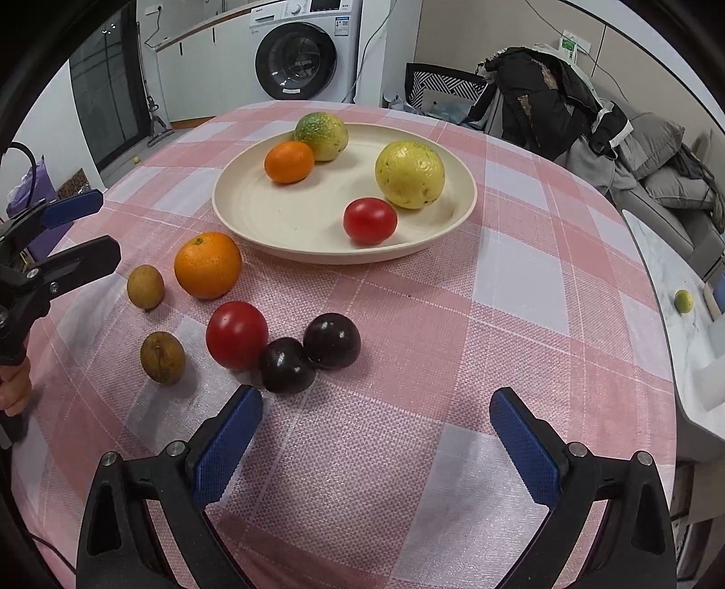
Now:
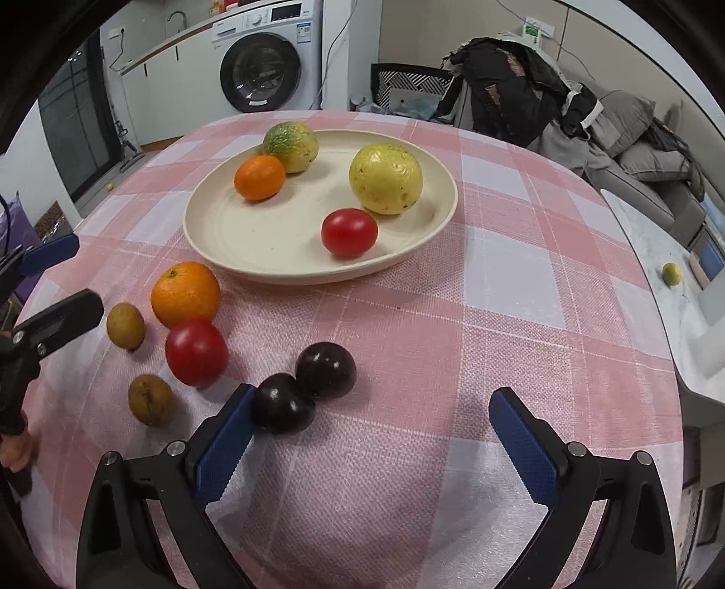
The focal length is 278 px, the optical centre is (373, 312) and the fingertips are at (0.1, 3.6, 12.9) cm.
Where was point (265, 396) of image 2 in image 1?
[271, 357]
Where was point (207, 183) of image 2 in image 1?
[237, 163]
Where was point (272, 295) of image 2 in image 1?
[290, 271]
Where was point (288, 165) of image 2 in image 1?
[318, 152]
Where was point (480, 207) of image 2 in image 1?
[499, 211]
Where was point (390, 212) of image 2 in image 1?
[411, 206]
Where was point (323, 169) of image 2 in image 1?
[351, 159]
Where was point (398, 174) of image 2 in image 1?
[421, 170]
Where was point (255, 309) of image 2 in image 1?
[273, 283]
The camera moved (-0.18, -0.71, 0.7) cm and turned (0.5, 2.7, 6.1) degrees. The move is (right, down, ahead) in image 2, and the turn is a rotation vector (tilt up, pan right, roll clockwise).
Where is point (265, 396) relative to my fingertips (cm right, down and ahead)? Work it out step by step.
In image 1: (271, 357)
Lens distortion: too large to triangulate
Depth by eye ≈ 9.3 cm
Right of the camera ≈ -4.0 cm
Down from the camera ≈ 3.1 cm
Offset = (right, down, depth) - fingertips = (-4.0, 3.1, 9.3) - (0.1, 3.6, 12.9) = (-4.1, -0.5, -3.6) cm
Between the fingers? maybe
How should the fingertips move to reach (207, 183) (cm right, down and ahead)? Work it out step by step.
In image 1: (237, 163)
Lens distortion: too large to triangulate
Depth by eye ≈ 17.9 cm
Right of the camera ≈ -13.6 cm
Down from the camera ≈ -10.6 cm
Offset = (right, down, depth) - fingertips = (-13.6, -10.6, 17.9) - (0.1, 3.6, 12.9) = (-13.7, -14.2, 5.0) cm
Between the fingers? no
